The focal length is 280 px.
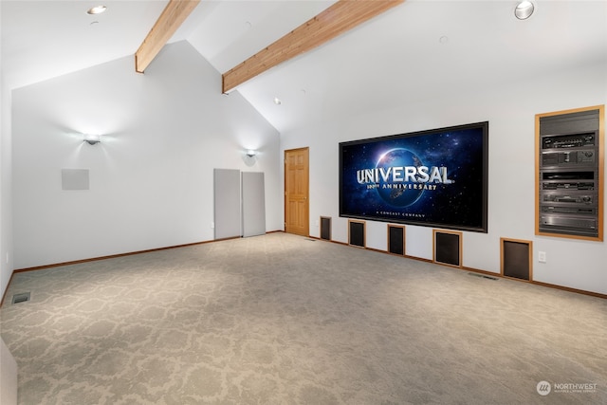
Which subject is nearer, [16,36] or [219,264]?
[16,36]

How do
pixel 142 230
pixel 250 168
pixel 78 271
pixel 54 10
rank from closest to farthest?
pixel 54 10 → pixel 78 271 → pixel 142 230 → pixel 250 168

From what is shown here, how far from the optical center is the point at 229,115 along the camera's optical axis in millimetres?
6785

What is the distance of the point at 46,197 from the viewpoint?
450 cm

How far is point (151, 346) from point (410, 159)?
184 inches

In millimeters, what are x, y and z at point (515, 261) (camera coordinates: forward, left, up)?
(3951, -2976, -826)

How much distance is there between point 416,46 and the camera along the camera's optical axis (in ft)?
13.0

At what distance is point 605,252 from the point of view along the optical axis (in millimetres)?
3322

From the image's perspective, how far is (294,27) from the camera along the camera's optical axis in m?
4.48

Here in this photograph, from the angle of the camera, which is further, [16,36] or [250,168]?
[250,168]

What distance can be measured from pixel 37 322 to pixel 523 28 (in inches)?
239

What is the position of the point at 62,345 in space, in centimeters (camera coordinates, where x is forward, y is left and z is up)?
(235, 202, -120)

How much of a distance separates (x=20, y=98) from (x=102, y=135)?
1.11 m

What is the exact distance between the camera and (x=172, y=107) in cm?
586

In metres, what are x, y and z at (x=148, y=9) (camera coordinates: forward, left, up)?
(3.62, 2.00, 2.48)

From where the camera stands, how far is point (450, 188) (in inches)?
181

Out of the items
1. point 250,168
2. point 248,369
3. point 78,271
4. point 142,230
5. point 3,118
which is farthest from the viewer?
point 250,168

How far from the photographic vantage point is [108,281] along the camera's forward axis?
154 inches

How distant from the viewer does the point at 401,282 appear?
389 cm

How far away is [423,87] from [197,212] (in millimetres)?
5103

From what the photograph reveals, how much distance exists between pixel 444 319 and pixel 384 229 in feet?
9.23

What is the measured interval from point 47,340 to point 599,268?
5.84 m

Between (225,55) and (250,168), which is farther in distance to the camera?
(250,168)
